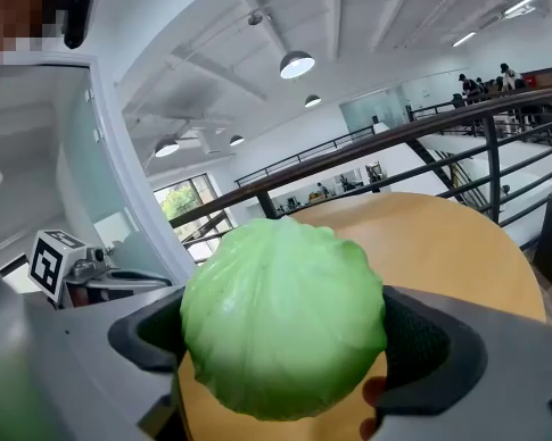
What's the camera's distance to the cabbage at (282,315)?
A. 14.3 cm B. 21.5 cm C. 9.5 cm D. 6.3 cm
D
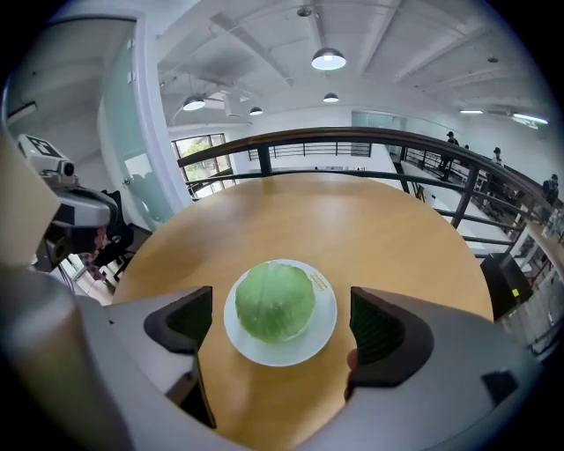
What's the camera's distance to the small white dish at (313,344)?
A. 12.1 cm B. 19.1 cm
A
